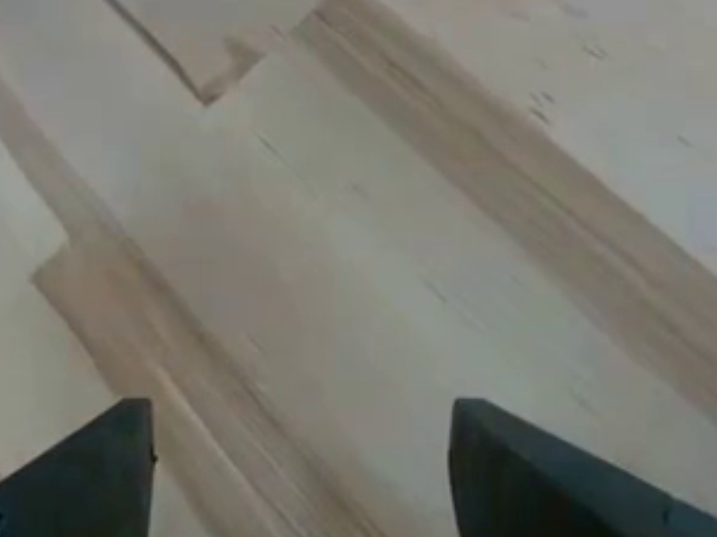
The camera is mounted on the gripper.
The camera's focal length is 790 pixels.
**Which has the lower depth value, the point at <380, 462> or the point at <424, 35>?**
point at <380, 462>

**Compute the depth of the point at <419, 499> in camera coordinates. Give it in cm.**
13.9

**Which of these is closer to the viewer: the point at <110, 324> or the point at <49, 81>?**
point at <110, 324>

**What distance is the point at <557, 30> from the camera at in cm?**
16.2

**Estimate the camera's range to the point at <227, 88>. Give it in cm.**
17.9

